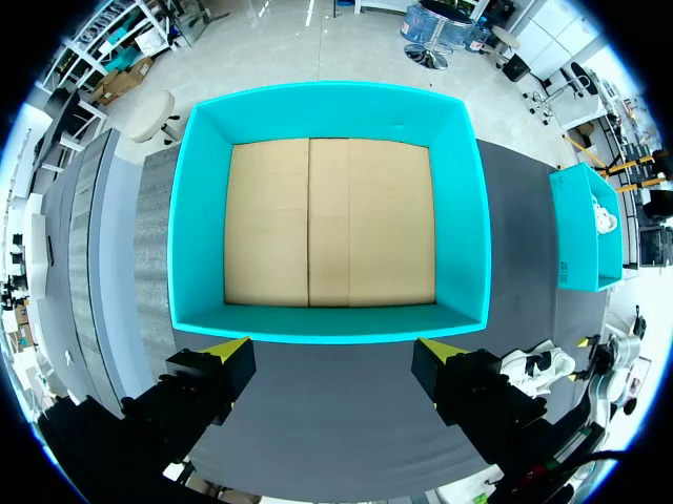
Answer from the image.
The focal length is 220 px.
> If you stretched a string from the point at (412,427) straight to the point at (476,124), how long would it be (cm)?
67.3 cm
> please estimate depth for the point at (412,427)
Give it in cm.
34.5 cm
> Need depth of the point at (261,422) from the camera. Give it in cm.
34.5 cm
> Does the point at (281,422) lie beyond 21 cm of the camera? Reply YES or NO.
YES
> How far into the scene is the point at (441,427), counting from the camera (cm)?
34.6 cm
